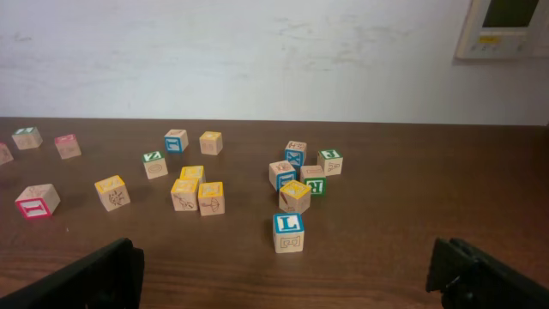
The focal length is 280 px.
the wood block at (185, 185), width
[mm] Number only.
32

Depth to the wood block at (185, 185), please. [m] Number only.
0.37

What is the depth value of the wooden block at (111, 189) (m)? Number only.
0.36

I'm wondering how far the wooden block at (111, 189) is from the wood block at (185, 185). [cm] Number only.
10

